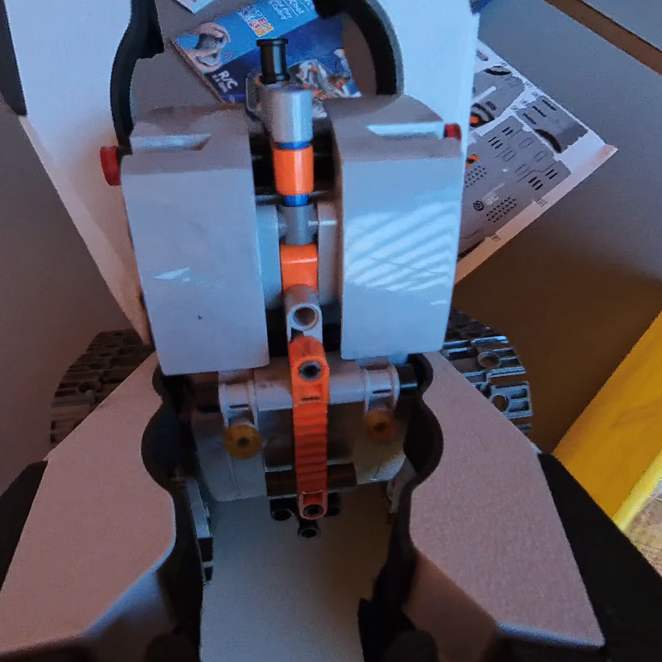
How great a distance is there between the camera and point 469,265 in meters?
0.277

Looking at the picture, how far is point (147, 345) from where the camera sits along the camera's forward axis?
6.22 inches

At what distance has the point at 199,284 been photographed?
9.7 cm

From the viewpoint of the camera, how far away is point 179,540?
0.069 meters

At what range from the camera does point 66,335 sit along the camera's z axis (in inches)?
9.05

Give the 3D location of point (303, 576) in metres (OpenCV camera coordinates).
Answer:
(-0.013, 0.111, 0.197)

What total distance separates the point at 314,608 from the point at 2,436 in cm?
16.4

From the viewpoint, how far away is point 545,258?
28.6cm

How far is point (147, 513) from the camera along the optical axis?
0.073m

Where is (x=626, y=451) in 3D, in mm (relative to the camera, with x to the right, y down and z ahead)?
(96, 42, 159)

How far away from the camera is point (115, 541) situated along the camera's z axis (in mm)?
68

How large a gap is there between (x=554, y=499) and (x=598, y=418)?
161 mm

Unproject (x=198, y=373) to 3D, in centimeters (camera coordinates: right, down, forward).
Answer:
(-3.0, 1.1, 10.4)

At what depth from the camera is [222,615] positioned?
0.610ft
